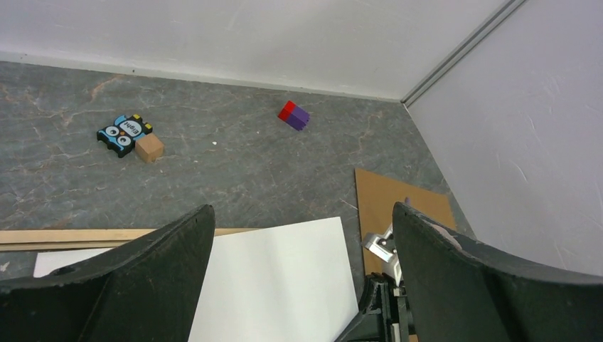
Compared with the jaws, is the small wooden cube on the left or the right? Left.
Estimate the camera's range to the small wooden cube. 474 mm.
